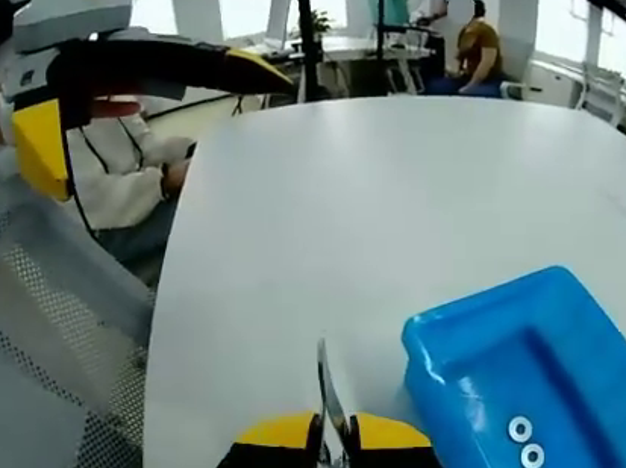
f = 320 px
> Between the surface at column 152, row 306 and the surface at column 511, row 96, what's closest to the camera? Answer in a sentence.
The surface at column 152, row 306 sits closer.
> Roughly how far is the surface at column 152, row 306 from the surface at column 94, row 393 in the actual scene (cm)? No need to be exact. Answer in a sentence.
It comes to 9 cm.
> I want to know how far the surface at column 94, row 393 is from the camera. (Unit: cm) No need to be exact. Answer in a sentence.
Its depth is about 16 cm.
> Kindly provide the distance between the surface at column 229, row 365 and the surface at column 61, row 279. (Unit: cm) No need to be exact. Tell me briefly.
approx 14 cm
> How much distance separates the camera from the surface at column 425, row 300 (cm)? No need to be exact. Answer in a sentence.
I'd say 22 cm.
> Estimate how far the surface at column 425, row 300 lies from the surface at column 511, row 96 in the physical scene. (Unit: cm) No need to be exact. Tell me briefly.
Around 207 cm.
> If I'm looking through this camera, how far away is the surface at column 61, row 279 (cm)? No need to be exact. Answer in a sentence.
The camera is 17 cm from the surface at column 61, row 279.
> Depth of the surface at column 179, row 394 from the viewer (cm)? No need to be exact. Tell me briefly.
Roughly 17 cm.
